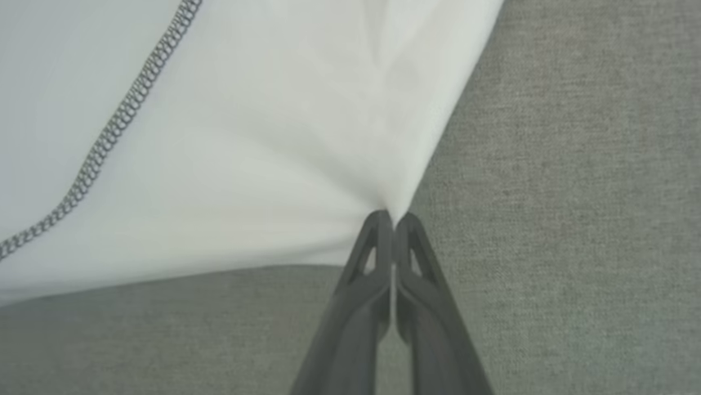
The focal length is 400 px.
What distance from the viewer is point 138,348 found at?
0.160 m

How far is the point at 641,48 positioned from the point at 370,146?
9.6cm

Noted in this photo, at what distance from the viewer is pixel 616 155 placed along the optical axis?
125 mm

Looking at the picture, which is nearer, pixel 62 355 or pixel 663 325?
pixel 663 325

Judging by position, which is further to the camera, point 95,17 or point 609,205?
point 95,17

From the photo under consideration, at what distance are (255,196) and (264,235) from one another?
0.047 feet

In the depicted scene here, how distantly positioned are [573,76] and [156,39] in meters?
0.154

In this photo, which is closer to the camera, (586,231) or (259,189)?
(586,231)

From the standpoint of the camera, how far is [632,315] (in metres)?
0.124

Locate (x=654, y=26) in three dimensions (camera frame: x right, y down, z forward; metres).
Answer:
(0.102, -0.057, 0.125)

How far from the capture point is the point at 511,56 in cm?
13.3

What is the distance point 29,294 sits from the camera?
170 mm

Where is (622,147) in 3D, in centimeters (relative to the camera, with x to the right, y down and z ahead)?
(8.9, -1.6, 12.5)

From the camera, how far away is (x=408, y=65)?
13.3 cm

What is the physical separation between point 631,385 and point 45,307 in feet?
0.717

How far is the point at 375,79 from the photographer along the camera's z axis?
0.449 feet

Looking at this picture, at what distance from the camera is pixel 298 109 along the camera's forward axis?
145 millimetres

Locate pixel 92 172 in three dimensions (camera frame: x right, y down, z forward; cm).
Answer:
(-10.0, -1.0, 16.3)

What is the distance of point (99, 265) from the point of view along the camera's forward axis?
6.36 inches

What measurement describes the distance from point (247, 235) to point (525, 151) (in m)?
0.101

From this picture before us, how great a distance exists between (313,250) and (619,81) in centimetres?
11.8
